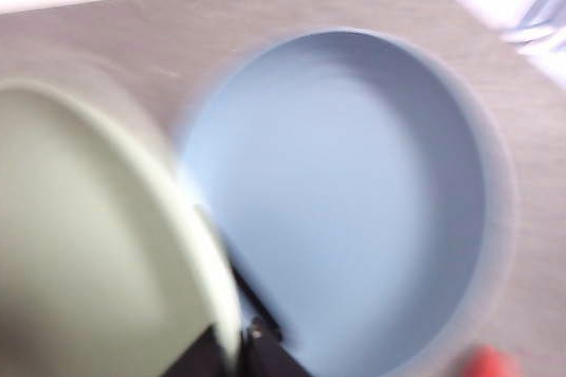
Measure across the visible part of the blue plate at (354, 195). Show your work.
True size ≈ 17.3 cm
Edge pixels: (273, 47), (446, 334)
Size in pixels = √((446 − 273)² + (334 − 47)²) = 335 px
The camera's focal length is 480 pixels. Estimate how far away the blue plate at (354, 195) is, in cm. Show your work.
Distance = focal length × true size ÷ size in pixels = 480 × 17.3 ÷ 335 = 24.8 cm
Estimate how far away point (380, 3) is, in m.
0.706
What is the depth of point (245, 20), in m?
0.585
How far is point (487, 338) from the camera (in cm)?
39.7
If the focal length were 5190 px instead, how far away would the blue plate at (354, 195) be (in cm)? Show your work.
Distance = focal length × true size ÷ size in pixels = 5190 × 17.3 ÷ 335 = 268.0 cm
